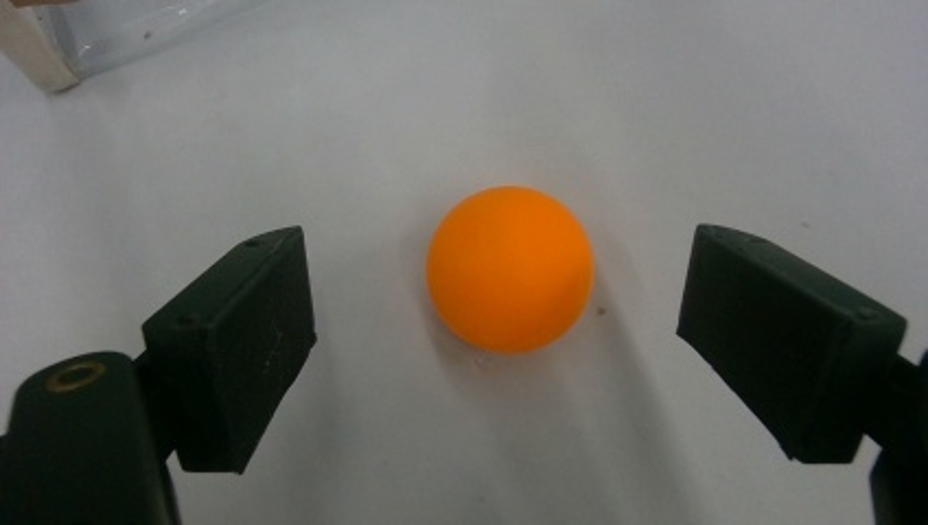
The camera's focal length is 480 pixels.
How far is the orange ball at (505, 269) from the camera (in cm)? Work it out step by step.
Physical size ≈ 3.8 cm
Edge pixels: (427, 269), (592, 269)
Size in pixels = 592 − 427 = 165 px
Depth = focal length × physical size ÷ size in pixels = 480 × 3.8 ÷ 165 = 11.1 cm
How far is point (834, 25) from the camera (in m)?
0.154
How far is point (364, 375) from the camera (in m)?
0.132
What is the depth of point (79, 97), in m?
0.150
